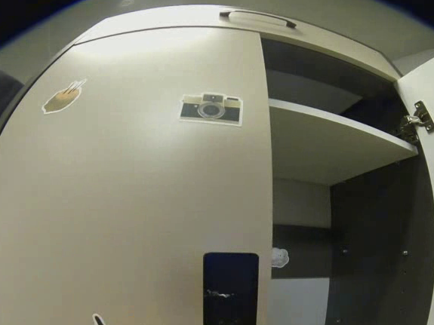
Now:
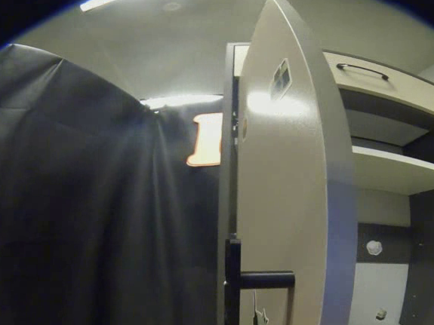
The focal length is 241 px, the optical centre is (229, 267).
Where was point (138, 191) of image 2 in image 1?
hidden
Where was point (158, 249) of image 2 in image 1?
hidden
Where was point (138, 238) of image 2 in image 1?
hidden
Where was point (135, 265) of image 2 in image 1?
hidden
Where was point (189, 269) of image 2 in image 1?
hidden
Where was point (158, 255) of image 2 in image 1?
hidden
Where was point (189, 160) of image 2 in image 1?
hidden
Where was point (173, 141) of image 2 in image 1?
hidden
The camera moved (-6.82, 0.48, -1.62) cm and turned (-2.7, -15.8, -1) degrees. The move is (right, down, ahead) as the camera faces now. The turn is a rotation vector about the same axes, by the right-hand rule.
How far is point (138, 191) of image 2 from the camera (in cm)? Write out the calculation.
Match in image 1: hidden, so can't triangulate
Depth by eye: about 32.2 cm
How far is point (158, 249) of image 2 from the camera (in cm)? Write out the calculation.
Match in image 1: hidden, so can't triangulate
Depth by eye: about 34.7 cm
